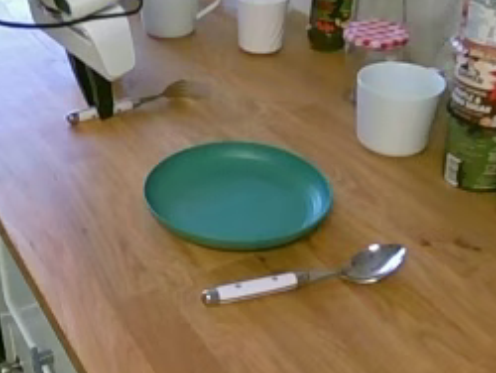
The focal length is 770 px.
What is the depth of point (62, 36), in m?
0.91
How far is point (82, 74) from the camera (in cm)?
95.5
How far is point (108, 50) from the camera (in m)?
0.83
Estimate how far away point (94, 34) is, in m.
0.81
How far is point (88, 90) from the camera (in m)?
0.97
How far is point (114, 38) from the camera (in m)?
0.83
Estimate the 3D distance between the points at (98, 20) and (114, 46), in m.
0.03
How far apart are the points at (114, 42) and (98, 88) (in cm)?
10.9
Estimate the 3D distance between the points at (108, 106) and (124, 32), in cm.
14.4
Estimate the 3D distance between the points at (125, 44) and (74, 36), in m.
0.08
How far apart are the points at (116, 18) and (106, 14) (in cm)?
1.1
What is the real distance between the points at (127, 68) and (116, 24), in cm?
5.1
